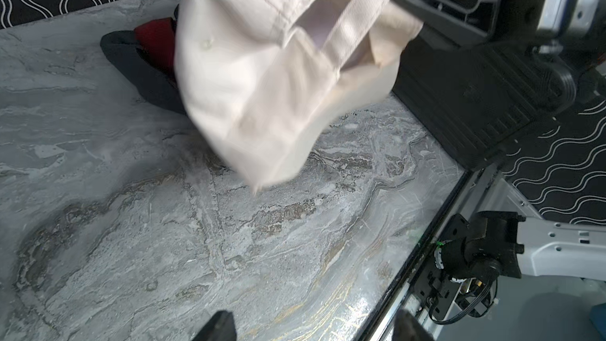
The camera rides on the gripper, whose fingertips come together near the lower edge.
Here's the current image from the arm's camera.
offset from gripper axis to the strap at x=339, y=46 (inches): 0.6 right, 3.2 up
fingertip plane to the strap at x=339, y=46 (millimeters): 104
